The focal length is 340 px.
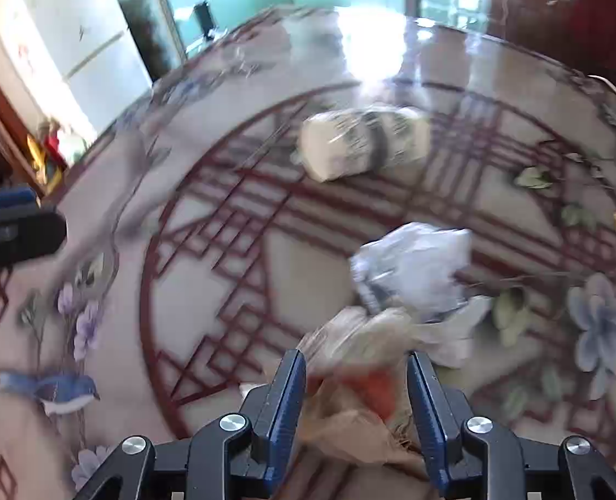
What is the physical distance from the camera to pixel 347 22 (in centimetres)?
43.5

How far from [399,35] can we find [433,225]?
333 mm

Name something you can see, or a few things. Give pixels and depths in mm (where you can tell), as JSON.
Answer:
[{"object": "crumpled white paper wad", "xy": [414, 267], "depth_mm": 159}, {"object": "white fridge", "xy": [67, 29]}]

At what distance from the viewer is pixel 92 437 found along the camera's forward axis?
0.177 metres

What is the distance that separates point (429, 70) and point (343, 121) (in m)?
0.184

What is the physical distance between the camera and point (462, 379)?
0.537ft

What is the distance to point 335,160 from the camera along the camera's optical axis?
0.242 metres

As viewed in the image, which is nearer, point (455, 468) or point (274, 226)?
point (455, 468)

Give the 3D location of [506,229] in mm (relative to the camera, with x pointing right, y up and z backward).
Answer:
(138, 17, -209)

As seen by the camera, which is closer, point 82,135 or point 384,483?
point 384,483

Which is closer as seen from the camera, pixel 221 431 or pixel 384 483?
pixel 221 431

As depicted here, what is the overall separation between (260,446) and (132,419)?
0.165 metres

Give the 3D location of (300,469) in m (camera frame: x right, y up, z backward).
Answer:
(-0.007, -0.117, -0.154)

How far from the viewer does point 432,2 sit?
31.07 inches

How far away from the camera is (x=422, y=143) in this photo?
0.825 feet

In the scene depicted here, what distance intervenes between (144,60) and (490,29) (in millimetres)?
1882

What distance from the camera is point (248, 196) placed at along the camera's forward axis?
0.855ft

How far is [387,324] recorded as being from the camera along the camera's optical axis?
125 millimetres
